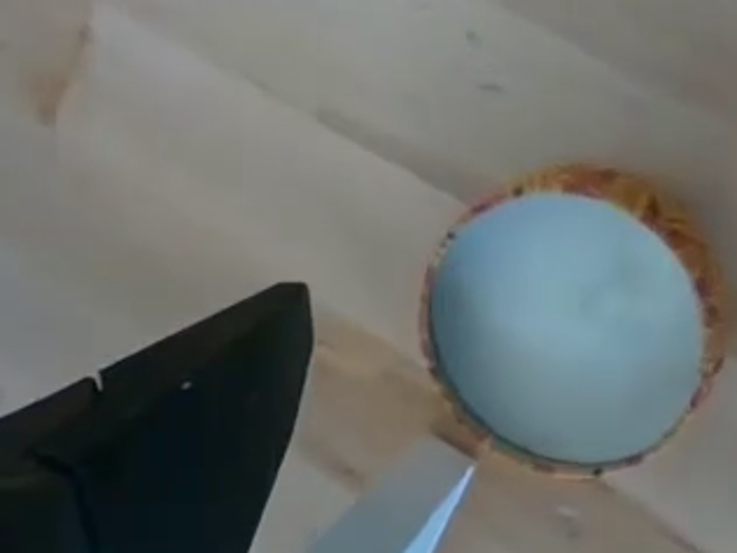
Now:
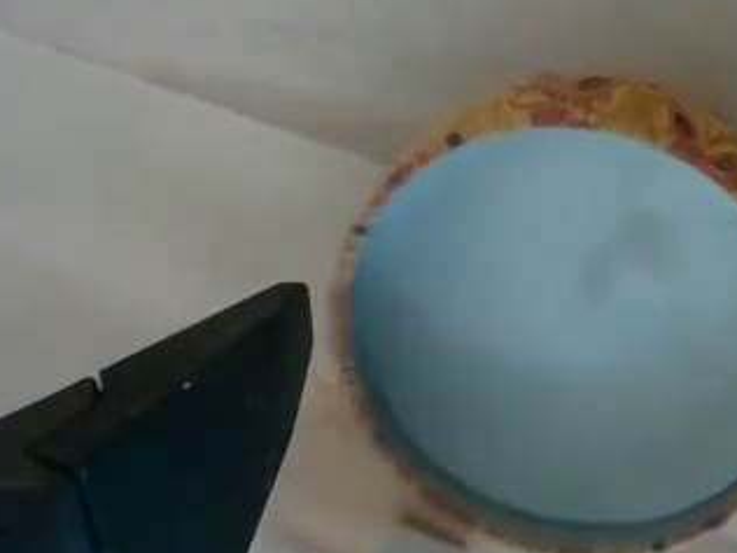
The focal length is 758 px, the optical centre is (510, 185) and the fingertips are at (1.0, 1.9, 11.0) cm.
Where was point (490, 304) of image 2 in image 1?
[522, 299]
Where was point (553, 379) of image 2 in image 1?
[551, 353]
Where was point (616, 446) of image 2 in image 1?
[579, 400]
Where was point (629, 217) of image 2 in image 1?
[614, 261]
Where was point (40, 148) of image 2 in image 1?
[234, 153]
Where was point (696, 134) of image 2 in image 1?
[659, 214]
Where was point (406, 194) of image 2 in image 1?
[482, 221]
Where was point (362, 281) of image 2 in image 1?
[443, 269]
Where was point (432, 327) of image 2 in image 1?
[483, 307]
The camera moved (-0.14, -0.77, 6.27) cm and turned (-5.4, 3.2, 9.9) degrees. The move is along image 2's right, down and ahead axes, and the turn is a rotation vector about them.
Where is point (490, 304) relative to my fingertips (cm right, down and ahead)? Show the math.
Same point in image 1: (522, 299)
Lens distortion: small
Without the rotation = (522, 299) rotated by (5.4, -3.2, -9.9) degrees = (493, 227)
Disparity in y = 227 - 304 = -77 px
Pixels from centre = 227 - 185 = 42 px
Depth = (focal length * move down - pixels from centre * move ahead) / disparity = (758 * (-0.77) - 42 * 6.27) / (-77) = (-583.66 - 263.34) / (-77) = -847 / (-77) = 11.0 cm
Right of the camera = (x - centre x) * depth / focal length = (490 - 510) * 11.0 / 758 = -0.3 cm
Down from the camera = (y - centre y) * depth / focal length = (304 - 185) * 11.0 / 758 = 1.7 cm
From the fingertips = (right, down, depth) - fingertips = (-0.3, 1.7, 11.0) - (1.0, 1.9, 11.0) = (-1.3, -0.2, 0.0) cm
Between the fingers? yes
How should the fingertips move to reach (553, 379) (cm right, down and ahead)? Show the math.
Same point in image 1: (551, 353)
Lens distortion: small
Without the rotation = (551, 353) rotated by (5.4, -3.2, -9.9) degrees = (530, 274)
Disparity in y = 274 - 379 = -105 px
Pixels from centre = 274 - 185 = 89 px
Depth = (focal length * move down - pixels from centre * move ahead) / disparity = (758 * (-0.77) - 89 * 6.27) / (-105) = (-583.66 - 558.03) / (-105) = -1141.69 / (-105) = 10.9 cm
Right of the camera = (x - centre x) * depth / focal length = (553 - 510) * 10.9 / 758 = 0.6 cm
Down from the camera = (y - centre y) * depth / focal length = (379 - 185) * 10.9 / 758 = 2.8 cm
From the fingertips = (right, down, depth) - fingertips = (0.6, 2.8, 10.9) - (1.0, 1.9, 11.0) = (-0.4, 0.9, -0.1) cm
Between the fingers? yes
